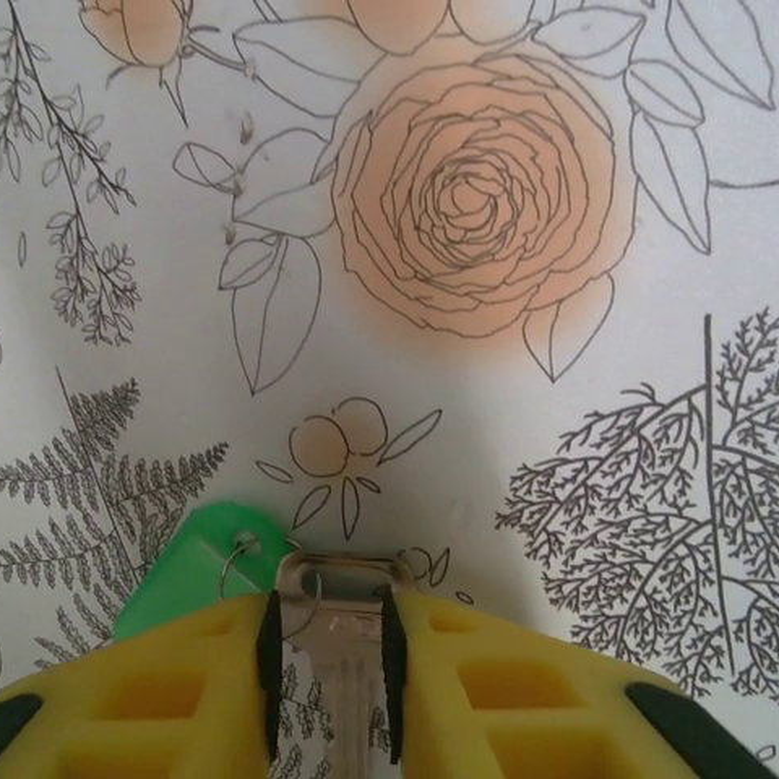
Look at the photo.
(1) Is the gripper pointing at the green tag tightly enough, meaning within 5 cm? Return a boolean.
Solution: true
(2) To point my fingers straight at the metal key, up or down in my image?
Solution: down
